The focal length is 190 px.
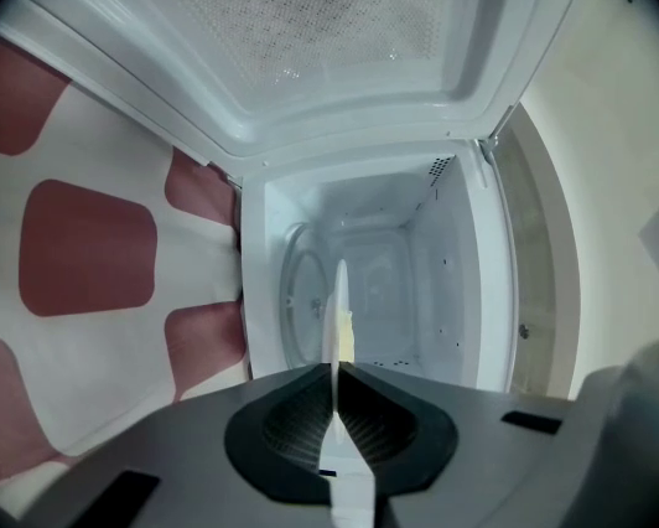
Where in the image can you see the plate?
[340, 300]

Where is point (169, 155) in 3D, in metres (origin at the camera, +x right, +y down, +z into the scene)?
(-0.125, -0.086, 0.108)

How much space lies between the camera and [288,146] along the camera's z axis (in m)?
0.133

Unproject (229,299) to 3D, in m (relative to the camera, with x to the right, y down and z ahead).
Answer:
(-0.098, 0.034, 0.170)

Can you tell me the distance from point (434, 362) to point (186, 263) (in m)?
0.364

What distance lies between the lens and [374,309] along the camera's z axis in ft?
1.262

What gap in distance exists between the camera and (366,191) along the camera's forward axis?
0.823 feet

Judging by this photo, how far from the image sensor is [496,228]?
0.119 meters

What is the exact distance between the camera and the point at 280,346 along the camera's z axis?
164 mm

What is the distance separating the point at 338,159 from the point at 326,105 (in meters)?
0.048

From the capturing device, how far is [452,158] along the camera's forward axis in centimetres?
13.3

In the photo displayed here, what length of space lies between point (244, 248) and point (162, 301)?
8.4cm

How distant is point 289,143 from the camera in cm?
12.9

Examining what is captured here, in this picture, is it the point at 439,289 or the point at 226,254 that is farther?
the point at 439,289

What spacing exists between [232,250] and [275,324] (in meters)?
0.087

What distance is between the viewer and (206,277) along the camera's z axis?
14.6cm

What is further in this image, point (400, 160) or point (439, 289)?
point (439, 289)

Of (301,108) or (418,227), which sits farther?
(418,227)

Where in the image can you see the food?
(348,325)
